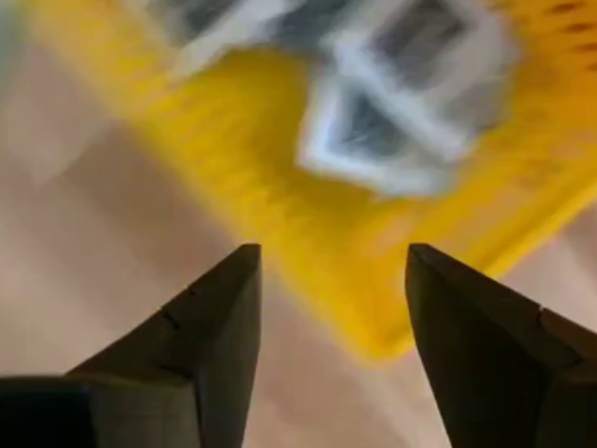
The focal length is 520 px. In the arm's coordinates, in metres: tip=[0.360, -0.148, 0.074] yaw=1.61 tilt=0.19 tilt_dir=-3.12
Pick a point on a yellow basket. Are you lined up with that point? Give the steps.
Yellow basket: pixel (555, 115)
Going straight down, the gripper lands at: (319, 192)
Gap right in the picture ≈ 0.075 m
Gap up in the picture ≈ 0.028 m
Picture right, in the arm's axes = (cos(yaw), sin(yaw)) = (cos(1.61), sin(1.61)) = (-0.039, 0.999)
Picture up, in the arm's axes = (-sin(yaw), cos(yaw)) = (-0.999, -0.039)
Move = gap right * picture right + gap up * picture up = 0.075 * (-0.039, 0.999) + 0.028 * (-0.999, -0.039) = (-0.031, 0.074) m
Goal = tip + move = (0.360, -0.148) + (-0.031, 0.074) = (0.329, -0.074) m
Length of the move = sqrt((-0.031)^2 + 0.074^2) = 0.080 m
Lined up (within 0.02 m)? 0.080 >= 0.02, so no
